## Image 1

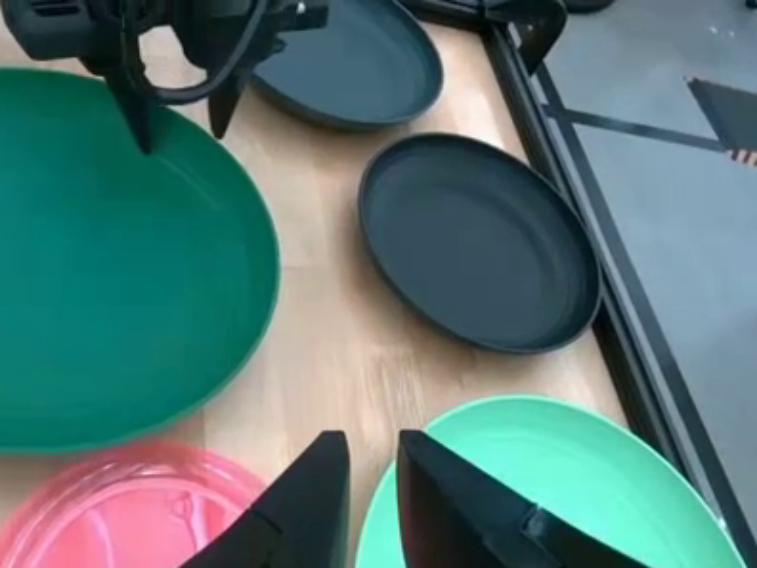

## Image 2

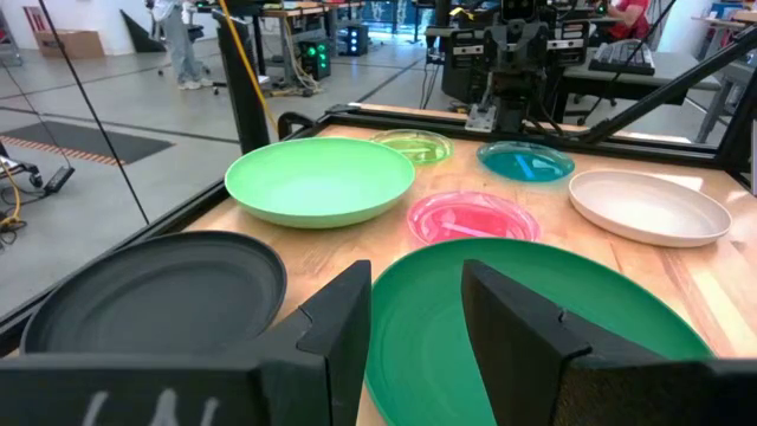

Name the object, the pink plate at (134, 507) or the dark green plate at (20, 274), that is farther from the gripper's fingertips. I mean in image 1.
the dark green plate
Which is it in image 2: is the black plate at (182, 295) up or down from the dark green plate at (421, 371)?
up
